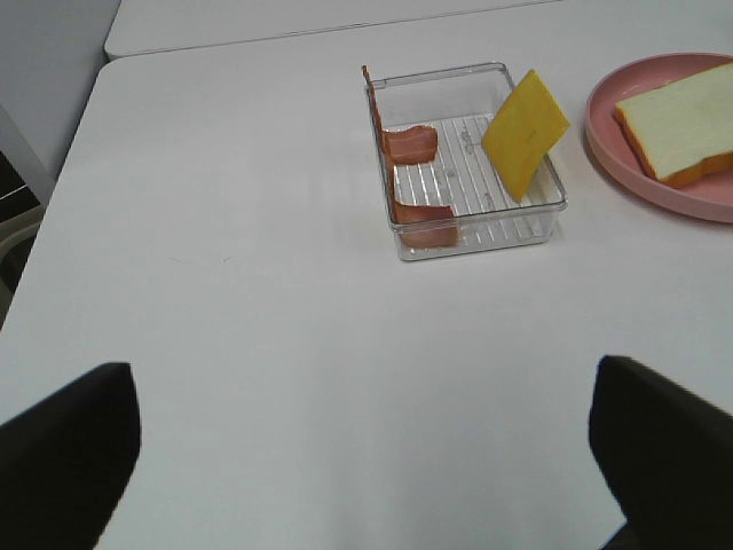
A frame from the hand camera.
**Question:** Compared with panning left, does panning the camera right carry more or less chance of the cheese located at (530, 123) blocking the middle of the view?
**Answer:** More

**Question:** If the robot kept only the left half of the image, would the cheese still be visible?
**Answer:** No

